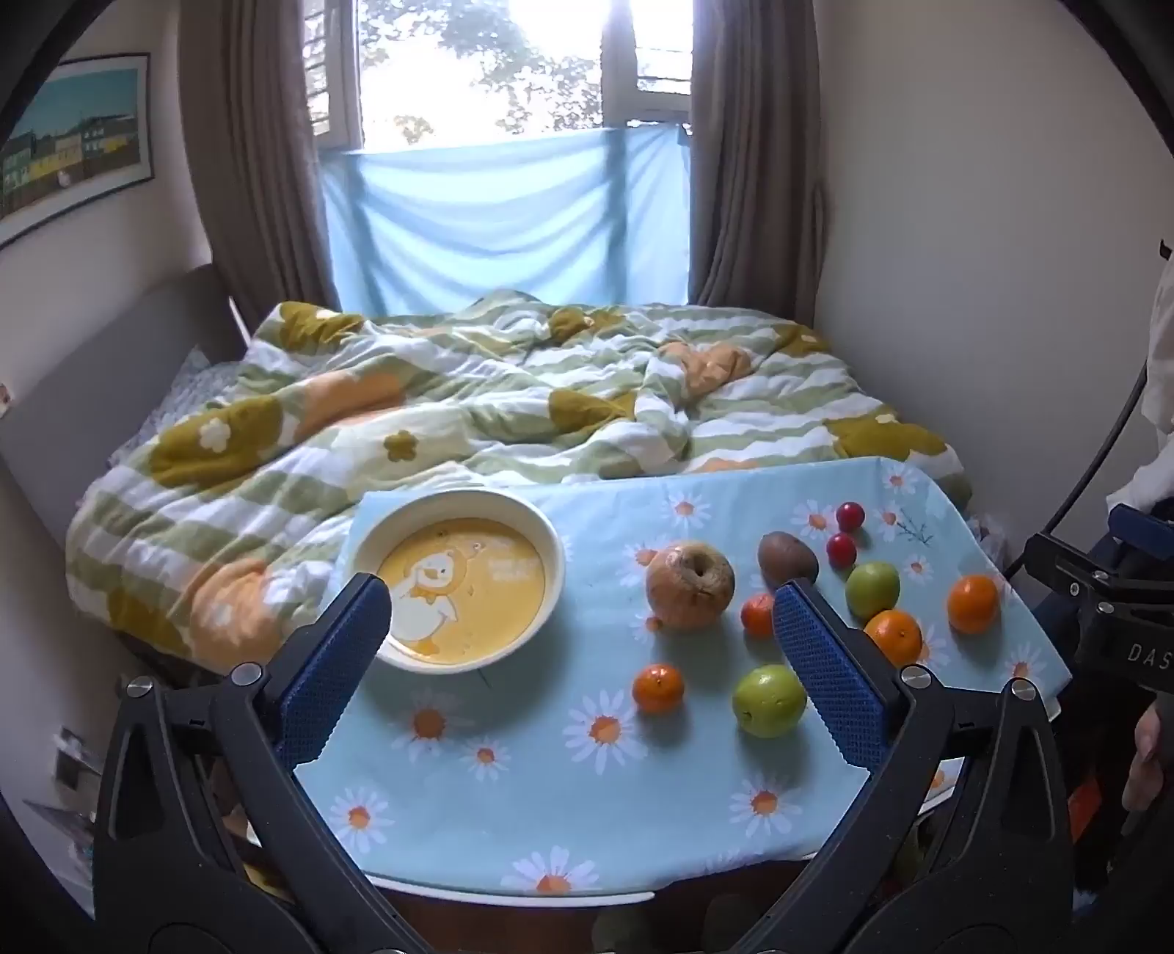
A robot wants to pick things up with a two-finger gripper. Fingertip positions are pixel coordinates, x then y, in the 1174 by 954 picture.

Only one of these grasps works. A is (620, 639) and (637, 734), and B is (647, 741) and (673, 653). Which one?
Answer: B

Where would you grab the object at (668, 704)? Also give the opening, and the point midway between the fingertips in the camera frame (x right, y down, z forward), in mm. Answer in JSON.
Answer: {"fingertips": [[620, 685], [693, 702]], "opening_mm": 57, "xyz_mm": [54, 182, 296]}

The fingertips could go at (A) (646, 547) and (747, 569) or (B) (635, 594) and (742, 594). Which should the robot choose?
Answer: B

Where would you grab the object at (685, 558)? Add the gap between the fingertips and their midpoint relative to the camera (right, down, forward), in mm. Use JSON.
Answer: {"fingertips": [[635, 578], [742, 602]], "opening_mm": 90, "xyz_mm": [84, 114, 343]}

